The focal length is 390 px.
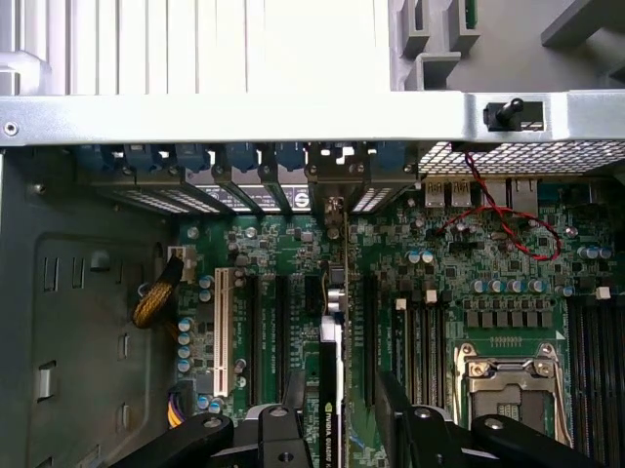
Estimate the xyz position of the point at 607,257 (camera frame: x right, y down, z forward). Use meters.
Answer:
(0.209, 0.014, 0.268)

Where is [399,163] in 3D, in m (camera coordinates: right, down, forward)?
(0.036, -0.031, 0.158)

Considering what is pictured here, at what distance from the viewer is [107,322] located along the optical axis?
0.650 feet

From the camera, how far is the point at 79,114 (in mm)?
126

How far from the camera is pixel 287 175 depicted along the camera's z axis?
181 mm

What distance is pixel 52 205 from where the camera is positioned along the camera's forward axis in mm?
155

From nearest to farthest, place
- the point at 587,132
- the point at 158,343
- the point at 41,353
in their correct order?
1. the point at 587,132
2. the point at 41,353
3. the point at 158,343

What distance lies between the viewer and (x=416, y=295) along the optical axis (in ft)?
0.837

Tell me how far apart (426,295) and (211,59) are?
0.803 ft

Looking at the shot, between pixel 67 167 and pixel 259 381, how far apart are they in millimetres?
182

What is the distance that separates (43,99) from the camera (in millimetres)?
126

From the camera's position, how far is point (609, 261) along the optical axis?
0.271 metres

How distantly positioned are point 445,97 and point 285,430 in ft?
0.367

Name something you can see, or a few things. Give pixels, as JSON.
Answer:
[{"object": "gpu", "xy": [330, 391]}]

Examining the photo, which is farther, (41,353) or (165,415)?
(165,415)

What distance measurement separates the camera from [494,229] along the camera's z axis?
27.4 cm

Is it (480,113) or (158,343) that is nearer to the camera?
(480,113)

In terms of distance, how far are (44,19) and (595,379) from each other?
503mm
